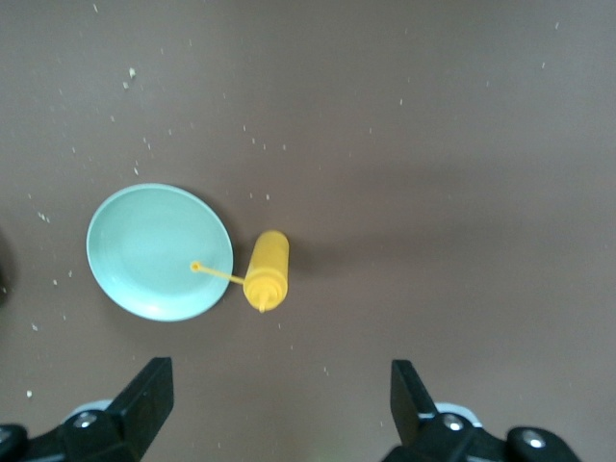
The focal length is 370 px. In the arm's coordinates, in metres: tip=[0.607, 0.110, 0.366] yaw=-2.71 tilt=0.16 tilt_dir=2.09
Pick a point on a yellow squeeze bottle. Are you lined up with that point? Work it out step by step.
Yellow squeeze bottle: at (266, 281)
Spot straight below the gripper: (296, 203)
Gap right in the picture ≈ -0.030 m
Gap up in the picture ≈ -0.054 m
Picture right, in the arm's axes = (cos(yaw), sin(yaw)) = (cos(-2.71), sin(-2.71)) = (-0.908, -0.418)
Picture up, in the arm's axes = (-sin(yaw), cos(yaw)) = (0.418, -0.908)
Move = gap right · picture right + gap up · picture up = -0.030 · (-0.908, -0.418) + (-0.054) · (0.418, -0.908) = (0.005, 0.062) m
Goal = tip + move = (0.607, 0.110) + (0.005, 0.062) = (0.612, 0.172) m
Length of the move = √(0.005² + 0.062²) = 0.062 m
Lined up (within 0.02 m)? 0.062 ≥ 0.02, so no
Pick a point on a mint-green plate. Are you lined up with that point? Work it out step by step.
Mint-green plate: at (150, 228)
Spot straight below the gripper: (296, 203)
Gap right in the picture ≈ -0.204 m
Gap up in the picture ≈ -0.032 m
Picture right, in the arm's axes = (cos(yaw), sin(yaw)) = (cos(-2.71), sin(-2.71)) = (-0.908, -0.418)
Picture up, in the arm's axes = (-sin(yaw), cos(yaw)) = (0.418, -0.908)
Move = gap right · picture right + gap up · picture up = -0.204 · (-0.908, -0.418) + (-0.032) · (0.418, -0.908) = (0.172, 0.114) m
Goal = tip + move = (0.607, 0.110) + (0.172, 0.114) = (0.779, 0.224) m
Length of the move = √(0.172² + 0.114²) = 0.206 m
Lined up (within 0.02 m)? 0.206 ≥ 0.02, so no
